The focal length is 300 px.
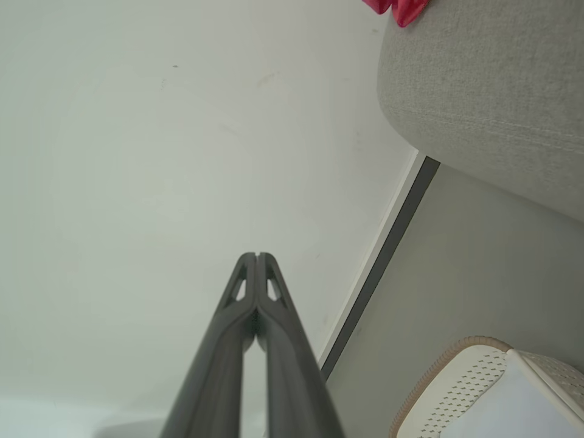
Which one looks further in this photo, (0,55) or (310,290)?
(310,290)

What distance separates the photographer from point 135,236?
0.649 meters

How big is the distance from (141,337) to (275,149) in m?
0.621

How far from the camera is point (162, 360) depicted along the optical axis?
81.6 cm

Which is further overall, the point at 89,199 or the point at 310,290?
the point at 310,290

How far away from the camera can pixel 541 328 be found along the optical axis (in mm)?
454

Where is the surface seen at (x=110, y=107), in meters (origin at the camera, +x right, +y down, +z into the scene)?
(-0.338, -0.208, 0.537)

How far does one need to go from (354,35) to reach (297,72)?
0.122 meters

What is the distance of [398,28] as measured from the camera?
12.86 inches

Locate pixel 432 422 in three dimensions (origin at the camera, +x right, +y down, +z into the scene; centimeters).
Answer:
(23.2, 33.5, 48.1)

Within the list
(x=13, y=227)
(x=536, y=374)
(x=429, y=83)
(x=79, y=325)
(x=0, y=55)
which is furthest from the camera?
(x=79, y=325)

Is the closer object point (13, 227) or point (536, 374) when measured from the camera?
point (536, 374)

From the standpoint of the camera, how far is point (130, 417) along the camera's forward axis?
0.894m

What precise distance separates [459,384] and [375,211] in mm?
407

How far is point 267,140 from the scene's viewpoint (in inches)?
24.67

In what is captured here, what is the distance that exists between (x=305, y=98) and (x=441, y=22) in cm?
36.9

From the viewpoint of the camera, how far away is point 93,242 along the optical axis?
631 mm

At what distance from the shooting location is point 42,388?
2.519ft

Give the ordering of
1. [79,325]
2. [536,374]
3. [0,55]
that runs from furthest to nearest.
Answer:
[79,325] > [0,55] > [536,374]

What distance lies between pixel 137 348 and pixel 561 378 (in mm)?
885

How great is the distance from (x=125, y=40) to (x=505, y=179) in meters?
0.588

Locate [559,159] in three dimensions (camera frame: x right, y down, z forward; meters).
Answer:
(0.160, -0.035, 0.192)

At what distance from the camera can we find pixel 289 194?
687 mm
